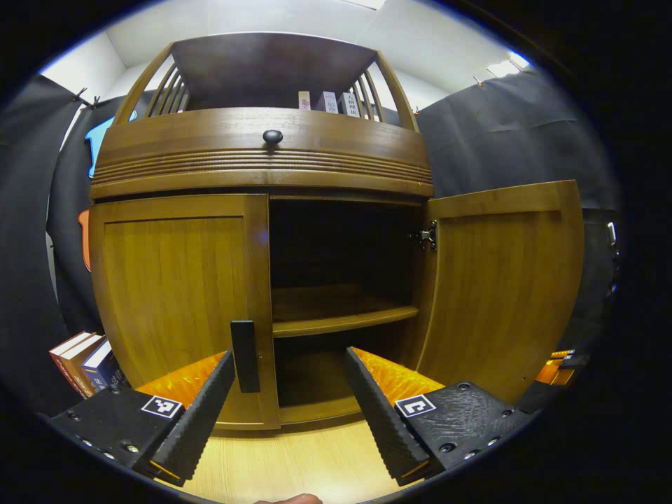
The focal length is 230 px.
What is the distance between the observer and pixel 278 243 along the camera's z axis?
2.005 feet

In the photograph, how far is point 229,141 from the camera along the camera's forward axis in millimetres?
249

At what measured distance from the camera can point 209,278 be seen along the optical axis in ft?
0.850

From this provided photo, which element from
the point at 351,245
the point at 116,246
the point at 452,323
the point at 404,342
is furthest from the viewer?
the point at 351,245

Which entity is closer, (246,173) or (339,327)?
(246,173)

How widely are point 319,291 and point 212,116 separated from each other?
485 mm

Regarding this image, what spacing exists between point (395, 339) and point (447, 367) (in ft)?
0.532

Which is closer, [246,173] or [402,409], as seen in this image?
[402,409]

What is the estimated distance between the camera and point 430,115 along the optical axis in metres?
1.040

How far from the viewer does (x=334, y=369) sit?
0.571m

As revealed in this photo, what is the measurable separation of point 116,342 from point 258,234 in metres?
0.317

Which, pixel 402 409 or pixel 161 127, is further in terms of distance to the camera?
pixel 161 127

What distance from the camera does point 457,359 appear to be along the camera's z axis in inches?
11.43

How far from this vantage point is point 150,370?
0.736ft

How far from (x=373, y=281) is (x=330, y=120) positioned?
1.382 ft

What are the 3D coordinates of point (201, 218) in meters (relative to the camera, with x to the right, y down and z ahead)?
(-0.171, -0.050, 0.246)

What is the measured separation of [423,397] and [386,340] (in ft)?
1.513

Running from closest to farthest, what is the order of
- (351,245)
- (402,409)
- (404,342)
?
1. (402,409)
2. (404,342)
3. (351,245)

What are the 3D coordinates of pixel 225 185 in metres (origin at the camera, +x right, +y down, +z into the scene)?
(-0.139, -0.098, 0.249)

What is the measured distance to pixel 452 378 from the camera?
0.943ft

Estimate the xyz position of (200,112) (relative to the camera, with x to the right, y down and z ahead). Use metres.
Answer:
(-0.190, -0.245, 0.228)

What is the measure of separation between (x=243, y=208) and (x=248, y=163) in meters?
0.072

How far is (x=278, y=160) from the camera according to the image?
10.86 inches
